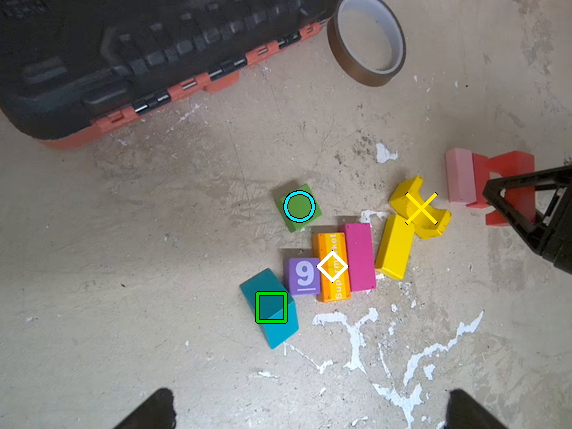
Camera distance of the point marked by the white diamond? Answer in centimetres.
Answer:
25.5 cm
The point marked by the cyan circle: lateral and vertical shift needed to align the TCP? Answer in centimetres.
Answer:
Left by 0.8 cm and up by 0.7 cm
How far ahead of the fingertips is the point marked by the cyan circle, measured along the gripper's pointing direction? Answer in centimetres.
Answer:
17.5 cm
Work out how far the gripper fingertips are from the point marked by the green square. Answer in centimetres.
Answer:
13.0 cm
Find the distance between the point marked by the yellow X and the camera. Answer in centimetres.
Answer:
31.0 cm
